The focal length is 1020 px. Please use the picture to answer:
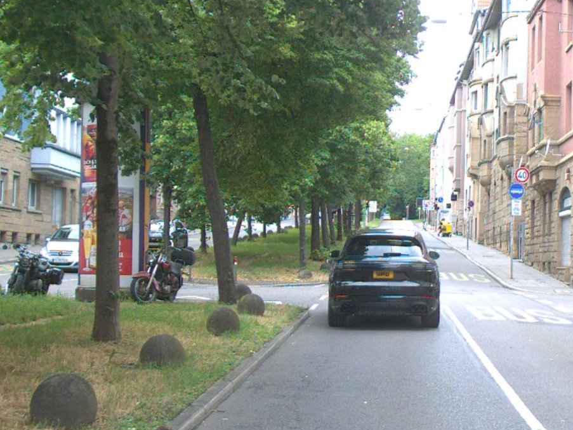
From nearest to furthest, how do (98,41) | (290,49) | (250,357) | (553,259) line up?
(98,41)
(250,357)
(290,49)
(553,259)

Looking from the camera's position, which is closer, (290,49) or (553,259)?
(290,49)

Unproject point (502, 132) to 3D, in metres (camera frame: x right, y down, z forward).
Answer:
(11.98, -4.42, 56.26)

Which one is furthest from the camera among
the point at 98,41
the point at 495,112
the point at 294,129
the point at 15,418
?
the point at 495,112

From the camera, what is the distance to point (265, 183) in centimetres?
2302

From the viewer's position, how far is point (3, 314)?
16646 mm

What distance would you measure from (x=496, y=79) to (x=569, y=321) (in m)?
47.6

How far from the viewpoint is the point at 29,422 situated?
7.72 metres

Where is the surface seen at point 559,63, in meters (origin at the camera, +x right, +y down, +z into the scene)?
(11.02, -5.85, 40.56)

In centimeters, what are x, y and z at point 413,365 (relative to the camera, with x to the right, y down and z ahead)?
(156, 177, 1254)

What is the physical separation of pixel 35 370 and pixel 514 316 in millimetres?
13246

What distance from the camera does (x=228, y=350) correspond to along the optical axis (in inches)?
513

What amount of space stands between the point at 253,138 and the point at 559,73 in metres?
23.0

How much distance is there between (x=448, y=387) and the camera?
10716mm

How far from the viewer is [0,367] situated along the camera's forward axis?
10150mm

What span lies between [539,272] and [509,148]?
14.0 metres

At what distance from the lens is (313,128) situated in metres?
22.4

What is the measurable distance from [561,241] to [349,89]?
22.3 metres

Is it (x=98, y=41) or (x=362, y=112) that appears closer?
(x=98, y=41)

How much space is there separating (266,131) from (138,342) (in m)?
9.27

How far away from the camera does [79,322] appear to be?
1502 centimetres

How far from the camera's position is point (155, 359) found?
36.5 feet

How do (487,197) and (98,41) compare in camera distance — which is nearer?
(98,41)
